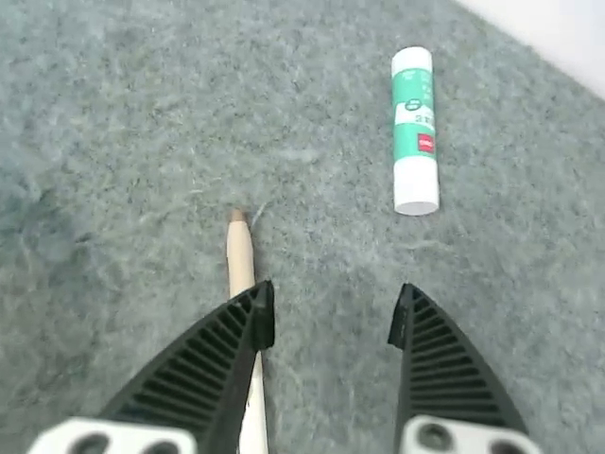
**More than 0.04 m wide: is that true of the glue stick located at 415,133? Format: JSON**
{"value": false}

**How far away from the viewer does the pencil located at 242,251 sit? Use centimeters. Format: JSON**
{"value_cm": 18.2}

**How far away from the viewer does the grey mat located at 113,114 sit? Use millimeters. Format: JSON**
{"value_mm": 201}

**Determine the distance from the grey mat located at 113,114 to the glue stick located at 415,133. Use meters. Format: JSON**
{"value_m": 0.142}

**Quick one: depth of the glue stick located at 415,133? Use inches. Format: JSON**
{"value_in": 8.0}

